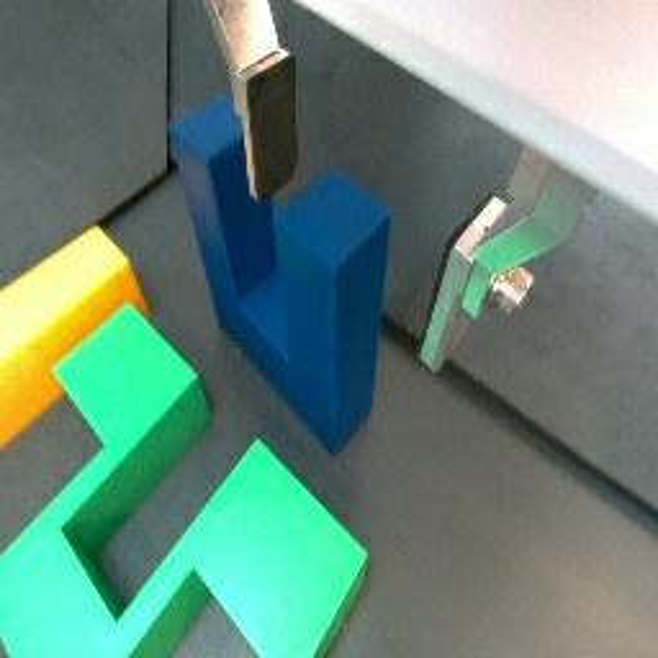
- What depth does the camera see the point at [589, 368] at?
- 0.192 meters
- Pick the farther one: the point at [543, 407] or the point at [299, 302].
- the point at [543, 407]
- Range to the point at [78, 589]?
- 0.148 meters
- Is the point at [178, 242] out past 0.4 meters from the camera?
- no
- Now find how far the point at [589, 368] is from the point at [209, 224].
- 0.189 meters
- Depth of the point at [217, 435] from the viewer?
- 0.212 meters
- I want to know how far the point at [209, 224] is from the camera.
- 0.188 meters
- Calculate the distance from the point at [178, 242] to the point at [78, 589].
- 0.185 meters
